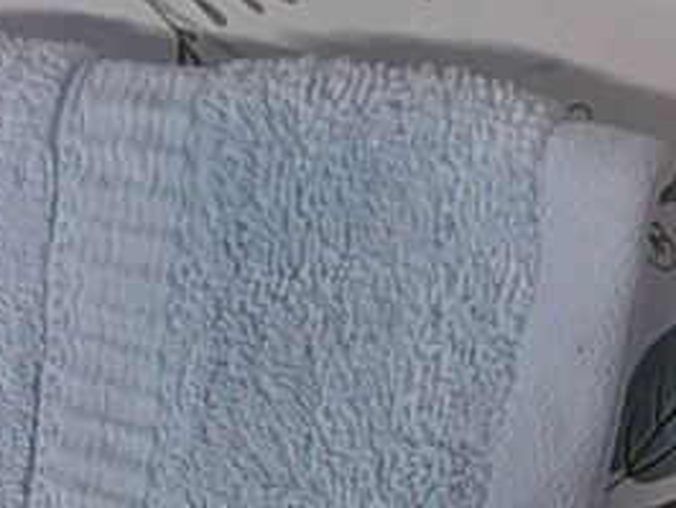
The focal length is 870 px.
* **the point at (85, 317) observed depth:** 5.3 in
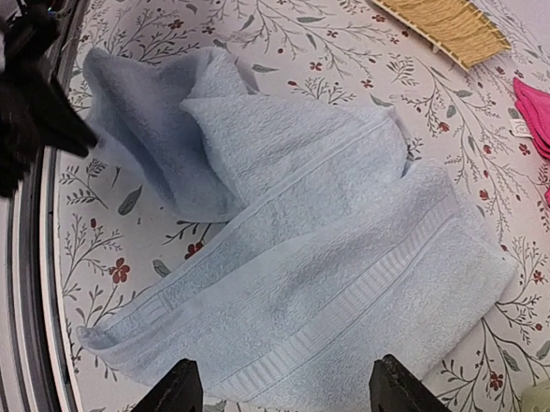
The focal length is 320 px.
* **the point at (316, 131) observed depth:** 9.3 in
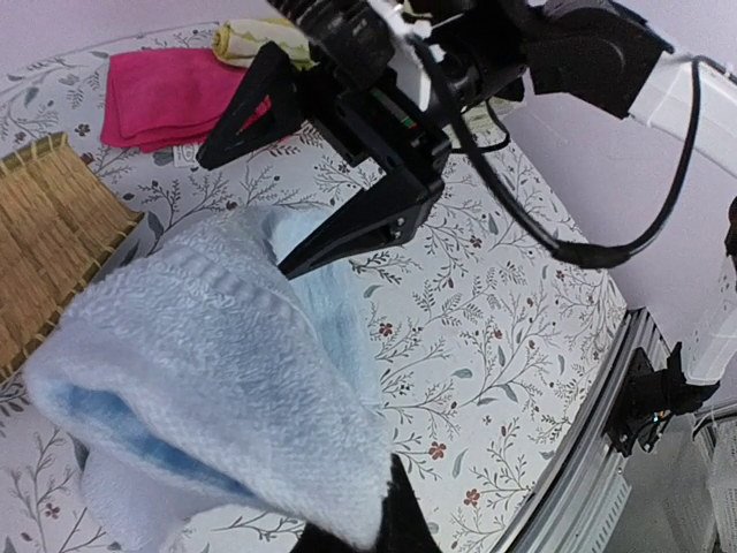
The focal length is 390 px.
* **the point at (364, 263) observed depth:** 14.9 in
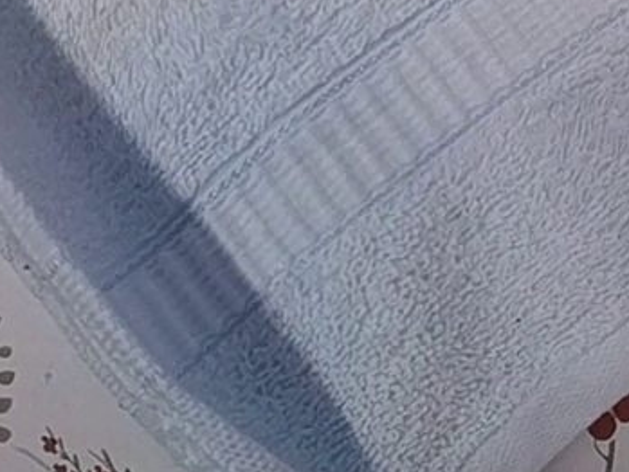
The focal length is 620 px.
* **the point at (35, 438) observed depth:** 5.0 in
